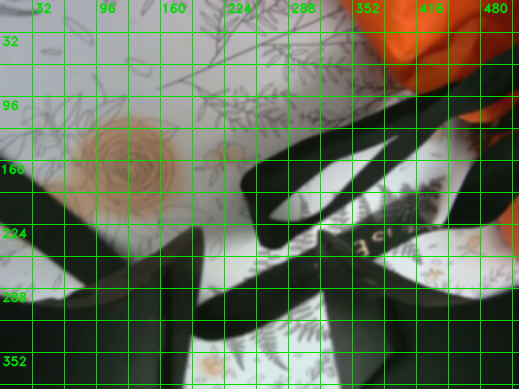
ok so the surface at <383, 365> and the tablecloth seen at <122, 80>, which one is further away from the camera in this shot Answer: The tablecloth seen at <122, 80>.
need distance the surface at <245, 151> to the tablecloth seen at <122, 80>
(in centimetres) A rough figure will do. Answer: Around 6 cm.
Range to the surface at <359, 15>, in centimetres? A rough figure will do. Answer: Around 12 cm.
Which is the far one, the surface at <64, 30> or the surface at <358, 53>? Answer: The surface at <358, 53>.
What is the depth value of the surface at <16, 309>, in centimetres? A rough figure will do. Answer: Around 4 cm.
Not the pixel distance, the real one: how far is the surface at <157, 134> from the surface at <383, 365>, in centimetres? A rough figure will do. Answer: Around 12 cm.
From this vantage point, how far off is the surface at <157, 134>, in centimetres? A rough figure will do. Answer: Around 14 cm.
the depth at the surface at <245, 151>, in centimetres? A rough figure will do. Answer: Around 15 cm.
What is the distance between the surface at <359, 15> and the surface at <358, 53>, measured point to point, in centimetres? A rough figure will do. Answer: Around 3 cm.
